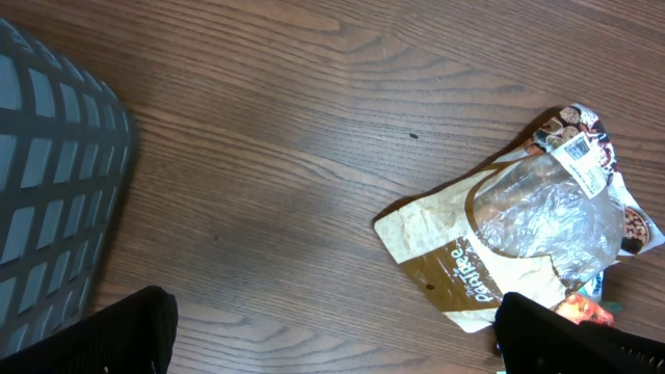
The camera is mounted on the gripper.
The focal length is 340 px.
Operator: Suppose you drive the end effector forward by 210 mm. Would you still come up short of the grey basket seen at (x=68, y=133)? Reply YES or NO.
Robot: NO
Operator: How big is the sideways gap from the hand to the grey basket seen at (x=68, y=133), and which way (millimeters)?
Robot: 146 to the left
